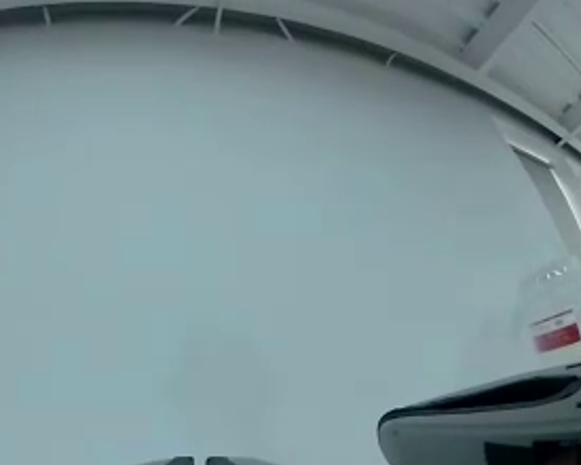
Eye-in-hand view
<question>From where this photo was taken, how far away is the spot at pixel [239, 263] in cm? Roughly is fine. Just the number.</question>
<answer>76</answer>
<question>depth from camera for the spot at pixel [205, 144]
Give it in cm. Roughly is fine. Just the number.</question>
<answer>93</answer>
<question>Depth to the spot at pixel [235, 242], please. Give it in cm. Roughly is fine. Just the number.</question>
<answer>79</answer>
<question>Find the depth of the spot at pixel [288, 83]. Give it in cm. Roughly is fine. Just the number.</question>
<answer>129</answer>
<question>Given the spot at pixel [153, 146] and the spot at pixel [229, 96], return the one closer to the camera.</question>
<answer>spot at pixel [153, 146]</answer>
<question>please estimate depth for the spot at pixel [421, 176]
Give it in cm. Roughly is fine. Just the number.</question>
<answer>132</answer>
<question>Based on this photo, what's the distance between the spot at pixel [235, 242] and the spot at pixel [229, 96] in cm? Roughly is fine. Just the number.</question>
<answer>59</answer>
